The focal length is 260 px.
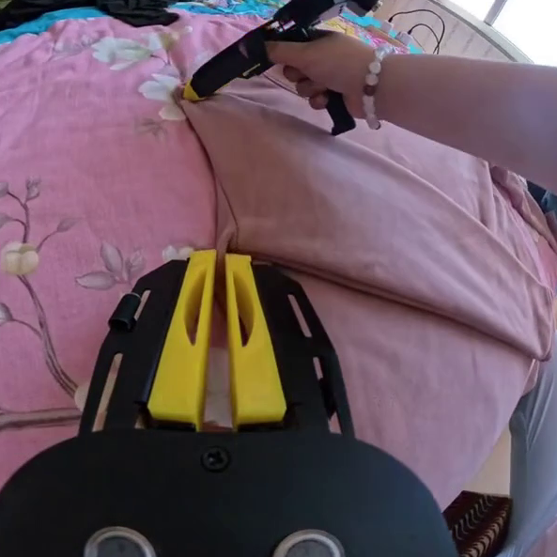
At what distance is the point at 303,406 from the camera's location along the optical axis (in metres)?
0.067

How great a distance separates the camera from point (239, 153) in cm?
20.1

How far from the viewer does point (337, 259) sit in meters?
0.189

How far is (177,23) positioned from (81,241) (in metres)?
0.398

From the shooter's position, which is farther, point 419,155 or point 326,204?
point 419,155

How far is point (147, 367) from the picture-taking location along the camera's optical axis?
0.219 feet

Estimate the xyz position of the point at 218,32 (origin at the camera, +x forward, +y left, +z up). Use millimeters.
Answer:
(281, 71, 367)

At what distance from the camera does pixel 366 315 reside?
181mm

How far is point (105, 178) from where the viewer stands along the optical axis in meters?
0.150

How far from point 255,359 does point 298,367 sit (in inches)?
0.51

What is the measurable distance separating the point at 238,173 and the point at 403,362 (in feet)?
0.608

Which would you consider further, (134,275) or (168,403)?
(134,275)

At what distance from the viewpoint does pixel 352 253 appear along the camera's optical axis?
196 mm

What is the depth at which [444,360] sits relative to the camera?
19.1 centimetres

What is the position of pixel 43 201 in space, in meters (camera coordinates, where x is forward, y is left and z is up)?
(0.125, 0.155, 0.049)

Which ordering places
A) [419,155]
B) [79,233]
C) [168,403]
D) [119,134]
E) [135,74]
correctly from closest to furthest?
[168,403] → [79,233] → [119,134] → [135,74] → [419,155]

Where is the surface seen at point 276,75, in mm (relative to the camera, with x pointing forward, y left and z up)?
(267, -9, 246)

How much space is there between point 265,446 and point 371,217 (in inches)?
8.12

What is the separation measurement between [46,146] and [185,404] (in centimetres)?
22.2

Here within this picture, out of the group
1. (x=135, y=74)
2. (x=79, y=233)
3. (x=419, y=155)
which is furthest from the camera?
(x=419, y=155)

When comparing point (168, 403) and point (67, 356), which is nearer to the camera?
point (168, 403)

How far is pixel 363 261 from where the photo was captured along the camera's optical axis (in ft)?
0.630

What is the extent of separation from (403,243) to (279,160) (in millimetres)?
129
